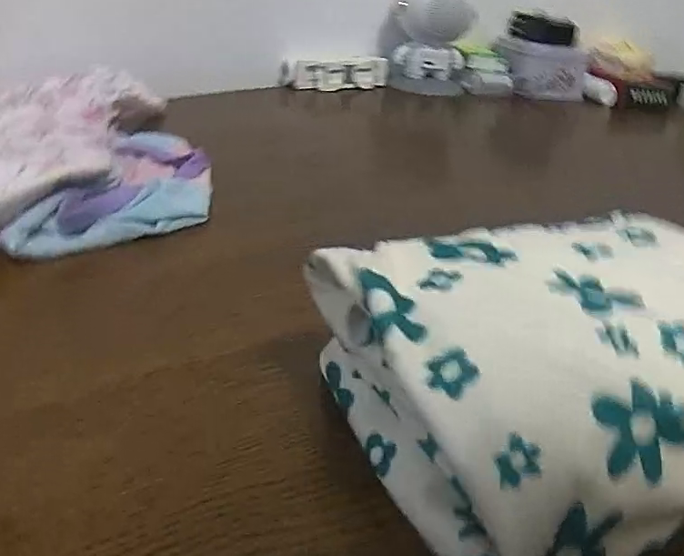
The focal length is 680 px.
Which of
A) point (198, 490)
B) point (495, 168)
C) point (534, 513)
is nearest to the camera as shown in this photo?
point (534, 513)

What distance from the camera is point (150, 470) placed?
0.218 m

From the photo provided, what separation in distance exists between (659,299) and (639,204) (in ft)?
1.053

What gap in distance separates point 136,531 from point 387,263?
112mm

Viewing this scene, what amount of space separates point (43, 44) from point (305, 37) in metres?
0.277

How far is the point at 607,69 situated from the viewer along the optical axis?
0.818m

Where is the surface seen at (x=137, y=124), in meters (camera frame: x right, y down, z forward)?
(-0.182, -0.139, 0.572)

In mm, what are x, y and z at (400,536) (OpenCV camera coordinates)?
(17, 78, 196)

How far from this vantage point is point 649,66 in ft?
2.784

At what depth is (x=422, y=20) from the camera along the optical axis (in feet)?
2.251

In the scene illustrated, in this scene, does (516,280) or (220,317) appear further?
(220,317)

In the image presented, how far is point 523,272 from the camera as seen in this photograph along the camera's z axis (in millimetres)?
195

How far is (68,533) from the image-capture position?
0.629 feet

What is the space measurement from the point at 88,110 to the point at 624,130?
21.22 inches

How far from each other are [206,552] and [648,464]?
0.425 ft

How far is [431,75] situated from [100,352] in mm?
551

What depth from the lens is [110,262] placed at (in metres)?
0.348

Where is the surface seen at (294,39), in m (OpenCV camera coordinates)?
(-0.061, -0.259, 0.707)

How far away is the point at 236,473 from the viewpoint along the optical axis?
0.717 feet

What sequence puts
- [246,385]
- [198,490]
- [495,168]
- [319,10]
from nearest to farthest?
1. [198,490]
2. [246,385]
3. [495,168]
4. [319,10]

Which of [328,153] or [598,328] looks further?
[328,153]

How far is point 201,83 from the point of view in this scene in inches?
27.07

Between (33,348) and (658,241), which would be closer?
(658,241)
